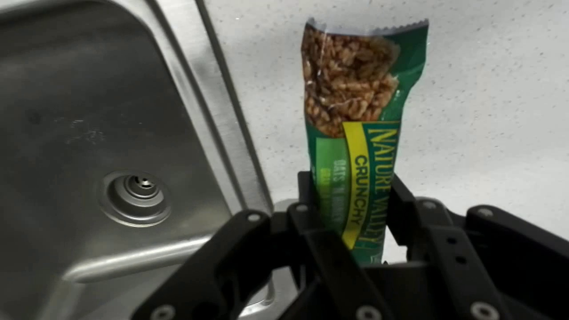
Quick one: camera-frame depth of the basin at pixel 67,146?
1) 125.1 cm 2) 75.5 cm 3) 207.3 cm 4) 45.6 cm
4
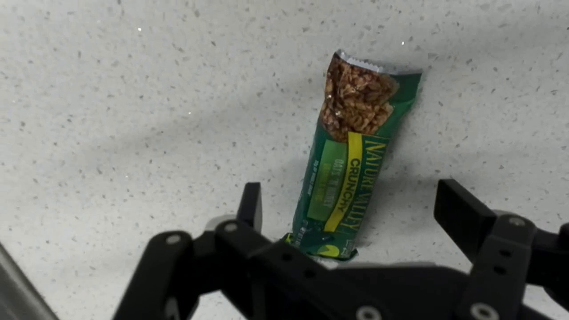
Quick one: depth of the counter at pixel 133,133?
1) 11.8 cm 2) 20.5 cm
2
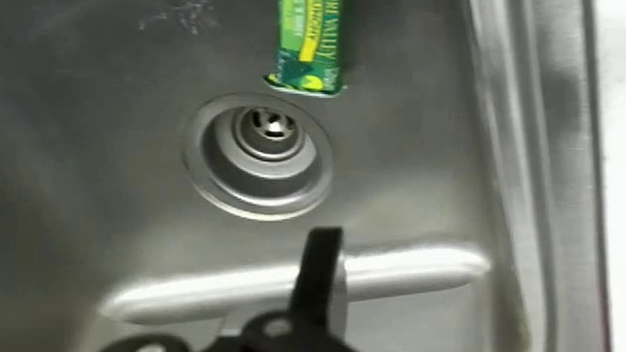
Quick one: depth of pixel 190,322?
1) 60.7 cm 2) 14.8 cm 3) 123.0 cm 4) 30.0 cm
1
